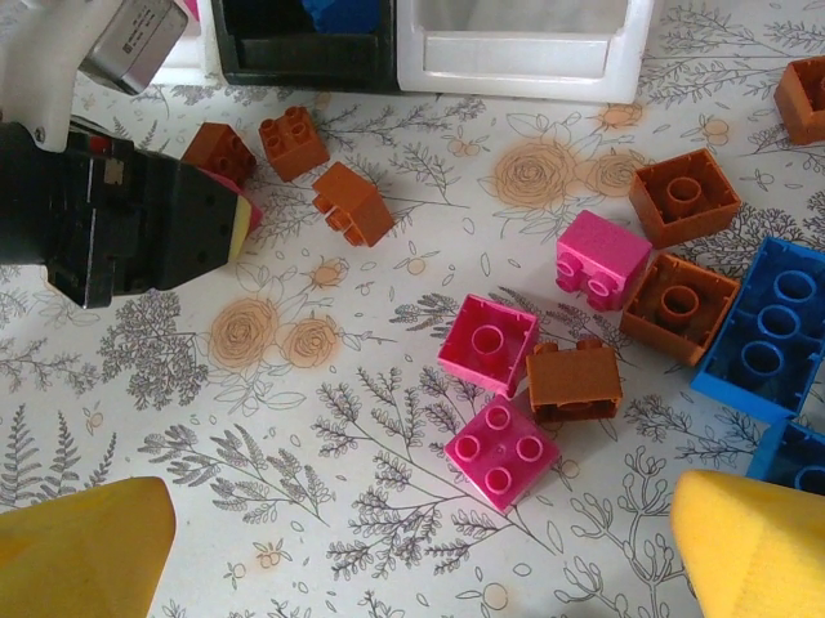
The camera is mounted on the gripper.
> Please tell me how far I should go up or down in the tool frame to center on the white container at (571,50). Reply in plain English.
It's 82 mm up in the gripper's frame.
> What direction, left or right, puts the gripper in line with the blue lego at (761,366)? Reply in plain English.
I'd say right.
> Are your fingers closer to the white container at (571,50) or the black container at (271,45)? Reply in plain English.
The white container is nearer.
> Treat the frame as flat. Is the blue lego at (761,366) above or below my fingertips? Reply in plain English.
In the frame, the blue lego at (761,366) is above the fingertips.
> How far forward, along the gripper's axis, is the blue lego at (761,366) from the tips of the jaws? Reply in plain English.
87 mm.
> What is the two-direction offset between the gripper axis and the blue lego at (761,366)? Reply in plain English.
Aligning the claw with the blue lego at (761,366) in the end effector's frame takes 127 mm right and 25 mm down.
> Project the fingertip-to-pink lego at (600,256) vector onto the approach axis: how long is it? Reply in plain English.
Roughly 117 mm.
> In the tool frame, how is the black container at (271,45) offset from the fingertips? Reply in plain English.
It's 84 mm left, 88 mm up and 263 mm forward.
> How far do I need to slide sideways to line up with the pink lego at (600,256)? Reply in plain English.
Looks like 72 mm right.
